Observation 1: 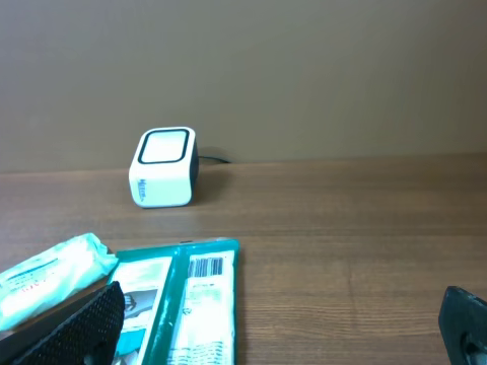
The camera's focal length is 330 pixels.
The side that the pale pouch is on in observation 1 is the left.
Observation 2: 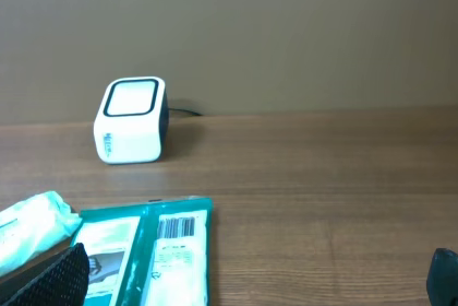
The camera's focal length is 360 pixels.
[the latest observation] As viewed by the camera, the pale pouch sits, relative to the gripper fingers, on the left.
